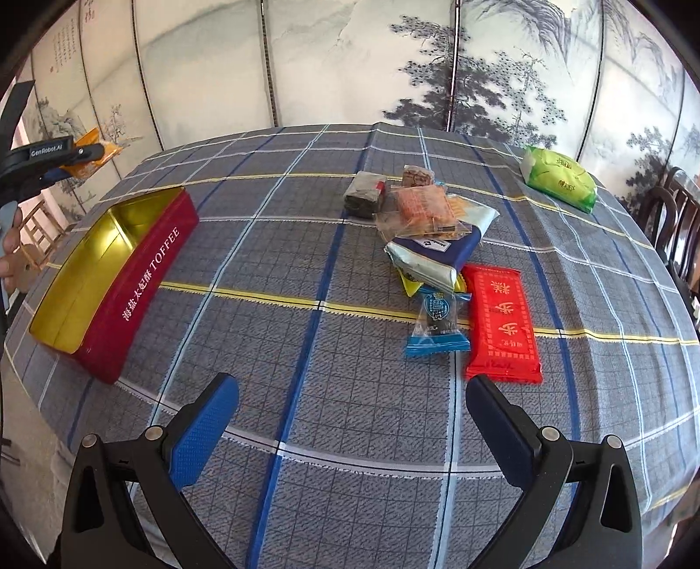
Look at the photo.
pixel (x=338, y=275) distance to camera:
9.1 in
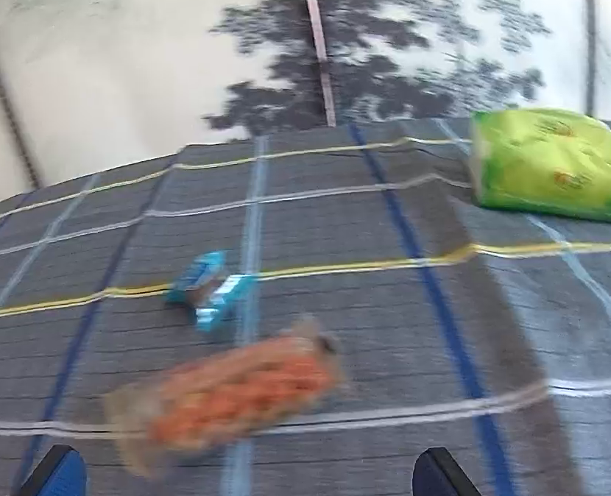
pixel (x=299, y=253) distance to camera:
11.8 in
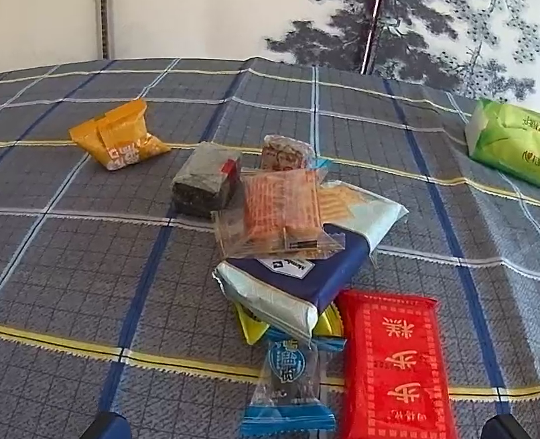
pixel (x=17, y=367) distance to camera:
7.4 in
